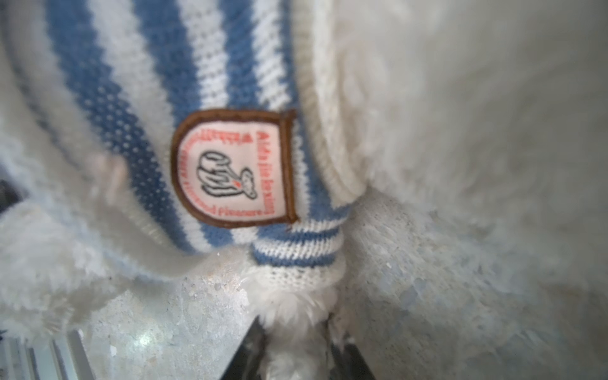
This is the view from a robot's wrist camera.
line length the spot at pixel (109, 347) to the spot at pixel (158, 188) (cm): 17.5
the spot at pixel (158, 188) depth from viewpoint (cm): 6.3
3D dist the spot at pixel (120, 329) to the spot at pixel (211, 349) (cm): 8.8
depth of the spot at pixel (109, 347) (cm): 16.2
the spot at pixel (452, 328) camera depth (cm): 8.9
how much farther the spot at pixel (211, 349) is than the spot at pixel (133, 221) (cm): 6.3
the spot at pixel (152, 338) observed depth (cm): 14.8
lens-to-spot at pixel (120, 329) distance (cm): 16.1
